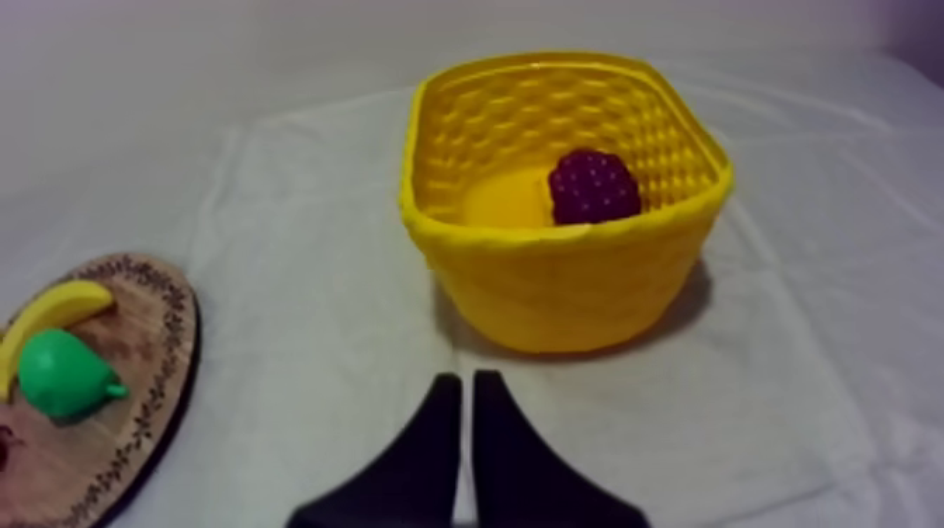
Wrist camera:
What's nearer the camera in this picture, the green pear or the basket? The basket.
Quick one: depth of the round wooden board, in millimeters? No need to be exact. 283mm.
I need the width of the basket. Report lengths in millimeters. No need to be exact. 158mm.
